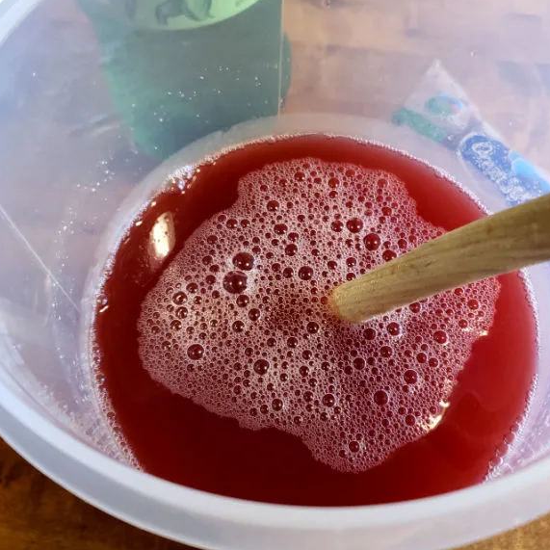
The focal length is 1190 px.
Operator: depth from camera for the red punch drink at pixel (x=277, y=340)
Give it in inches.
Robot: It's roughly 17.5 inches from the lens.
Operator: depth from camera for the spot at (x=522, y=324)
Give it in inches.
Robot: It's roughly 18.0 inches from the lens.
Operator: depth from camera for the spot at (x=244, y=418)
Give it in inches.
Robot: It's roughly 16.9 inches from the lens.
Operator: depth from camera for the spot at (x=410, y=471)
Give it in inches.
Robot: It's roughly 16.5 inches from the lens.
Operator: depth from camera for the spot at (x=339, y=182)
Give it in inches.
Robot: It's roughly 19.4 inches from the lens.
